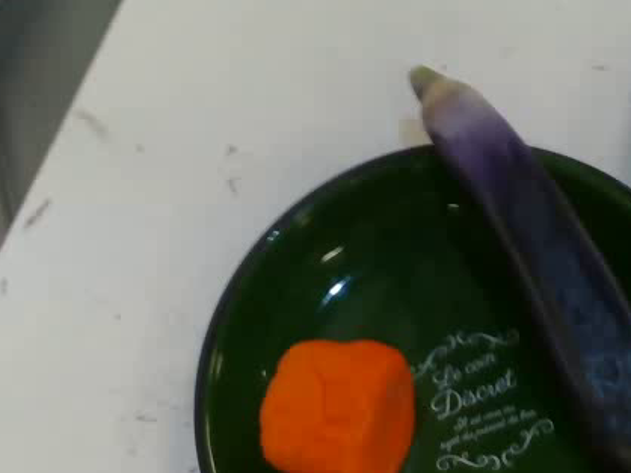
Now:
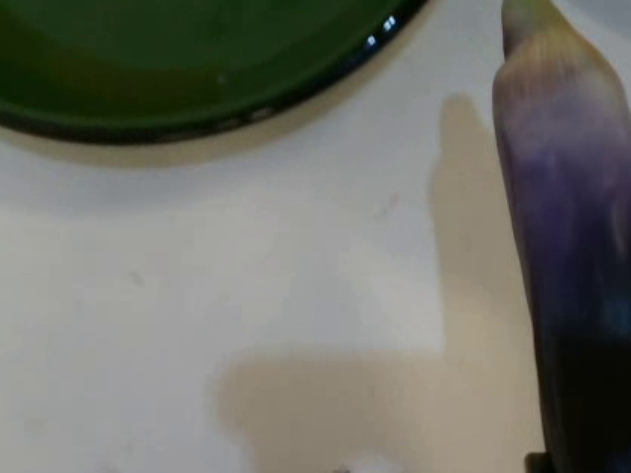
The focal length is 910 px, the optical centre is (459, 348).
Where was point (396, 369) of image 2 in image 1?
out of view
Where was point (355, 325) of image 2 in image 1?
out of view
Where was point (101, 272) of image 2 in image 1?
out of view
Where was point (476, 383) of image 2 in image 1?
out of view
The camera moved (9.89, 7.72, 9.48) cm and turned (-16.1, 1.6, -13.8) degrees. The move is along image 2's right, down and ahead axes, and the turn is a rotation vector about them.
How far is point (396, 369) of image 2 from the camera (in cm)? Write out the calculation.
Match in image 1: out of view, so can't triangulate
Depth by eye ~ 28.6 cm
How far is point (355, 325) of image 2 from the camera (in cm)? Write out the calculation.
Match in image 1: out of view, so can't triangulate
Depth by eye ~ 28.7 cm
